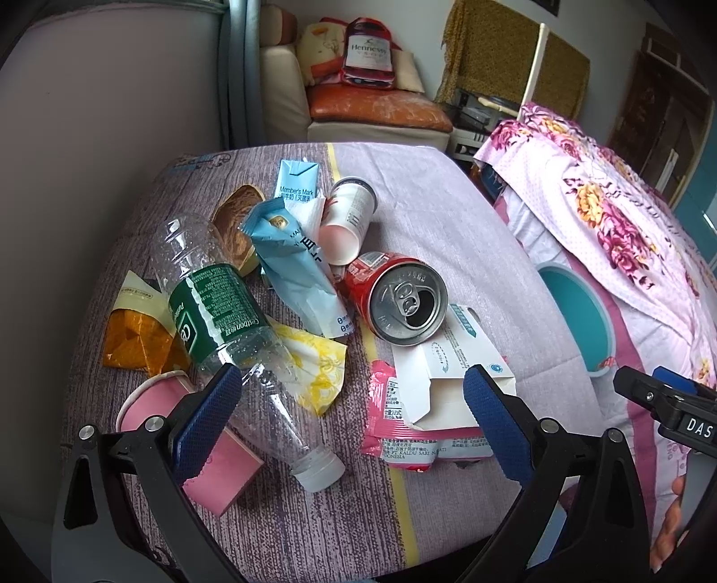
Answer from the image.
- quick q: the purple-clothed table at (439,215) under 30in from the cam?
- Yes
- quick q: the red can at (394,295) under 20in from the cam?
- Yes
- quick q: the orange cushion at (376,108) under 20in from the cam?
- No
